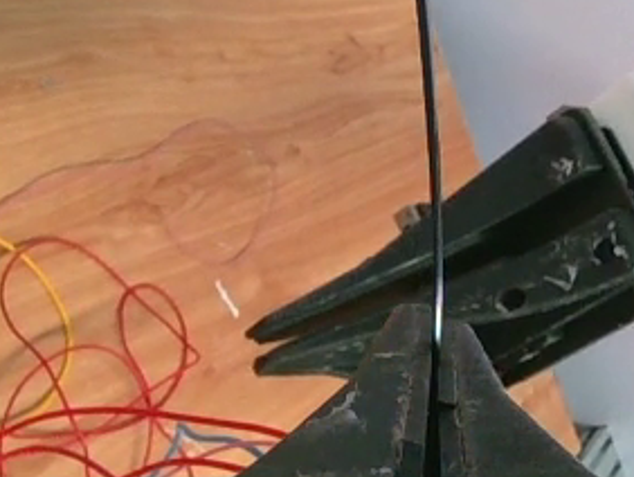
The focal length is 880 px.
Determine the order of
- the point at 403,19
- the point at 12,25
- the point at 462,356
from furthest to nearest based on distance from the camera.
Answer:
the point at 403,19 > the point at 12,25 > the point at 462,356

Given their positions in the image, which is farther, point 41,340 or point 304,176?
point 304,176

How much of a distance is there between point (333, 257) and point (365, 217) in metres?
0.057

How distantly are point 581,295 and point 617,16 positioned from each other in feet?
1.961

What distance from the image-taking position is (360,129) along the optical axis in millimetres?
705

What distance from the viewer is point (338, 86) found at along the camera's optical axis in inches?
27.29

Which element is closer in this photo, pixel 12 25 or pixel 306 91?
pixel 12 25

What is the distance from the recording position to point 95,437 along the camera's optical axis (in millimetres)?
462

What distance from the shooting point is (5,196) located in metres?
0.456

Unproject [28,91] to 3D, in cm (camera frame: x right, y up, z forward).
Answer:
(-14.9, 7.7, 48.0)

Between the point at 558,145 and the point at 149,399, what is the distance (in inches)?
11.70

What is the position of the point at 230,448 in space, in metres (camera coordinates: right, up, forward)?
(-0.048, -0.120, 0.517)

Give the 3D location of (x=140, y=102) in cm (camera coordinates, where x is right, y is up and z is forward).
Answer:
(-10.3, 8.1, 53.6)

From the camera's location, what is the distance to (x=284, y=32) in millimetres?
658

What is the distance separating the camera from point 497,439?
0.090 m

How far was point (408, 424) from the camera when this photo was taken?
9.6cm

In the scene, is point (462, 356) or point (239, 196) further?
point (239, 196)

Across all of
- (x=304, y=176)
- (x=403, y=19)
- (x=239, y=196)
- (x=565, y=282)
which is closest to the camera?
(x=565, y=282)

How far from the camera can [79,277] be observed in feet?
1.564

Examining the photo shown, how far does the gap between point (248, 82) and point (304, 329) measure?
36.0 cm

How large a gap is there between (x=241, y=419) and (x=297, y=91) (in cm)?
24.8

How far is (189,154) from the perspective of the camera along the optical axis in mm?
557

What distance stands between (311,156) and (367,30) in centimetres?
16.0
